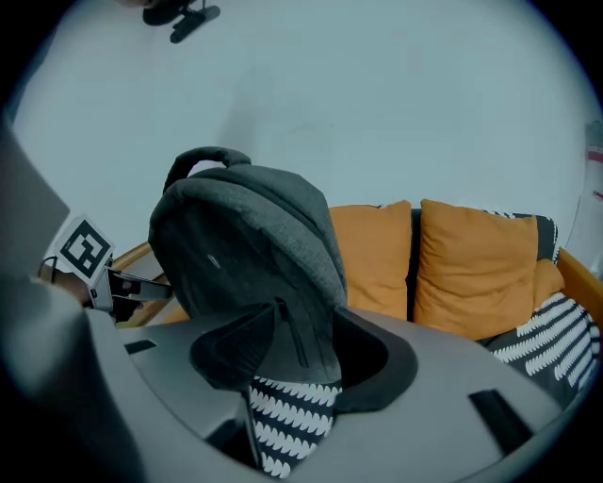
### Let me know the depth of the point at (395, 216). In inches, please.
Approximately 13.0 inches.

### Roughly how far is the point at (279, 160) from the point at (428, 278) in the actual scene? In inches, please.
Approximately 23.6 inches.

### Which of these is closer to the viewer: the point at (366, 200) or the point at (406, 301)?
The point at (406, 301).

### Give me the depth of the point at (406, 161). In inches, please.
Approximately 14.0 inches.

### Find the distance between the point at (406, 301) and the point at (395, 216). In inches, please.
Approximately 9.6 inches.

